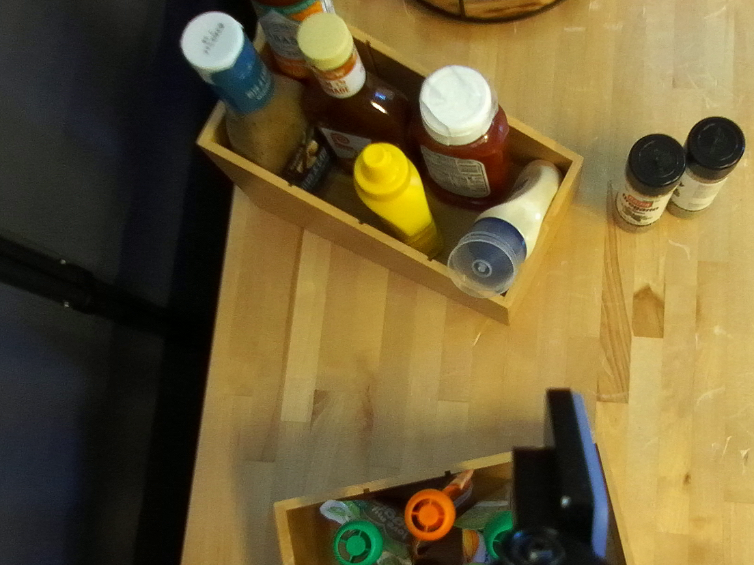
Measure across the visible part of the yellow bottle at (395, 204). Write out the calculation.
Actual span ≈ 4.0 cm
Edges: (381, 217), (422, 182)
Apparent span = √((422 - 381)² + (217 - 182)²) = 54 px
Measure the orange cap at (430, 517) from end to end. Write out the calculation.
Actual span ≈ 3.2 cm
Edges: (430, 489), (430, 540)
Apparent span = 540 - 489 = 51 px
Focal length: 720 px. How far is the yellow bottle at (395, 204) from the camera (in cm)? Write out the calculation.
Distance from the camera = focal length × actual span / apparent span = 720 × 4.0 / 54 = 53.3 cm
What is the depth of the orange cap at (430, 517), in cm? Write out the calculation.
Distance from the camera = focal length × actual span / apparent span = 720 × 3.2 / 51 = 45.2 cm
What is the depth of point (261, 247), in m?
0.67
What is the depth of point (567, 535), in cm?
11.0
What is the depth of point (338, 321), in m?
0.66
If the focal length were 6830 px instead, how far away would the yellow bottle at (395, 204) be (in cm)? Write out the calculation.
Distance from the camera = focal length × actual span / apparent span = 6830 × 4.0 / 54 = 505.9 cm
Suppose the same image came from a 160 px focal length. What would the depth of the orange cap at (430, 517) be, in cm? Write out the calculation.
Distance from the camera = focal length × actual span / apparent span = 160 × 3.2 / 51 = 10.0 cm
